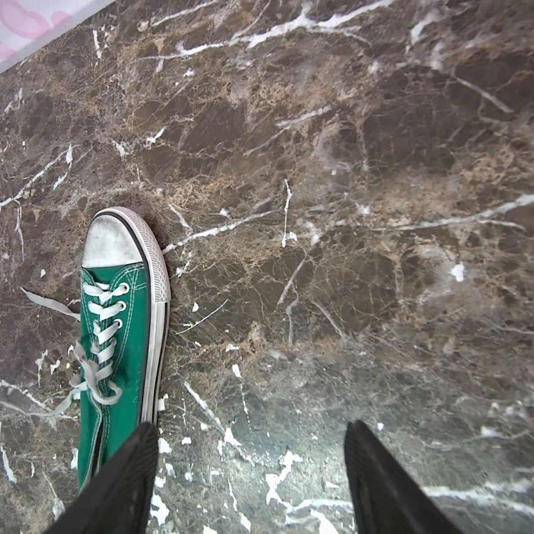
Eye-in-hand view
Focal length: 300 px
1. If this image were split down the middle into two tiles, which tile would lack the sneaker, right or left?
Right.
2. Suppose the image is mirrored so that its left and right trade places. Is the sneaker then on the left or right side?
Right.
